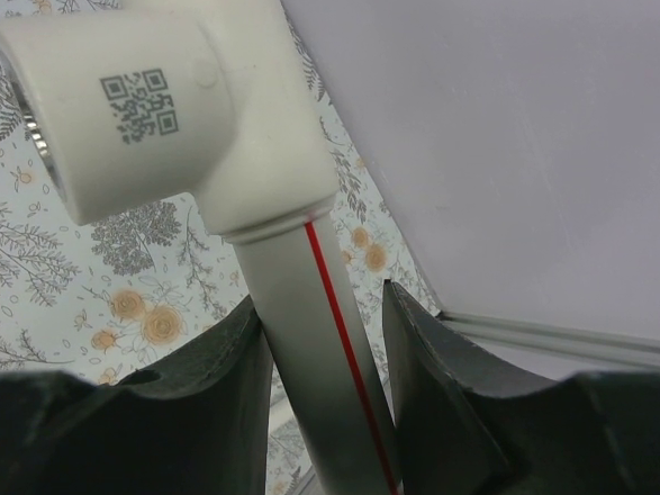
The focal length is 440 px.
- How far is the spot at pixel (541, 113) from where the picture was taken?
- 427 millimeters
- How long would a straight line from the spot at pixel (551, 69) to the spot at pixel (503, 451) be?
- 430 millimeters
- Which is the closer of the two, the spot at pixel (318, 26) or the spot at pixel (0, 92)?
- The spot at pixel (0, 92)
- What's the distance from my viewpoint to the spot at pixel (178, 186)?
- 88 millimeters
- The spot at pixel (503, 451) — depth?
- 54 millimeters
- how far away is the spot at pixel (544, 254) from the camera in this shot
- 532 millimeters
- Along the viewing direction, how far away is the spot at pixel (551, 69)?
- 395 millimeters
